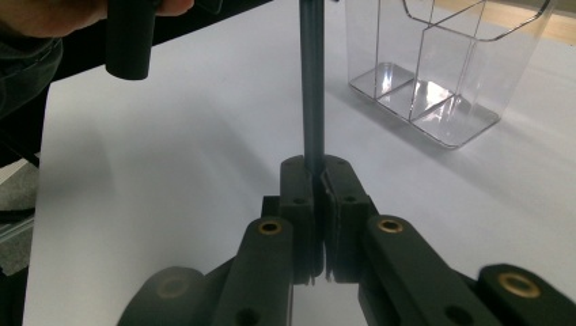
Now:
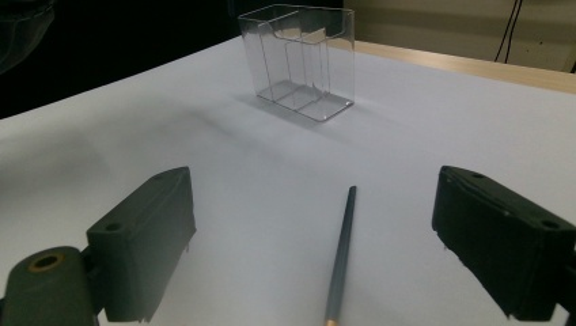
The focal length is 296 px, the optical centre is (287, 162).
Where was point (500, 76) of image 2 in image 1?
out of view
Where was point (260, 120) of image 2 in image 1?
[356, 128]
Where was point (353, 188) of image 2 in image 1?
hidden
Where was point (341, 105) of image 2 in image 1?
[481, 121]
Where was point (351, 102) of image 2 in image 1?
[497, 117]
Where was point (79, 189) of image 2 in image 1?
[128, 205]
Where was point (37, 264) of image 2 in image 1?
on the gripper
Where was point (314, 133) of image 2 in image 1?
[441, 167]
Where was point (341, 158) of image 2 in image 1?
[493, 226]
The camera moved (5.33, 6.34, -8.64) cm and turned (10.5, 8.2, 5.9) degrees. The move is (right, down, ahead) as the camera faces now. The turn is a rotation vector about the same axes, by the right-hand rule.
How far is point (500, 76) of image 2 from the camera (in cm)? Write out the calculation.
In image 1: out of view, so can't triangulate
Estimated depth ≈ 38.5 cm
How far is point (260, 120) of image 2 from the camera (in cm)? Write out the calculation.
In image 1: (356, 128)
Lens distortion: small
Corrected for the turn = (356, 128) rotated by (-10.5, -8.2, -5.9) degrees = (311, 178)
Parallax in y = 178 - 120 = 58 px
Pixels from centre = 178 - 162 = 16 px
Depth = (focal length × move down - pixels from centre × move ahead) / parallax = (296 × 6.34 - 16 × (-8.64)) / 58 = (1876.64 - (-138.24)) / 58 = 2014.88 / 58 = 34.7 cm
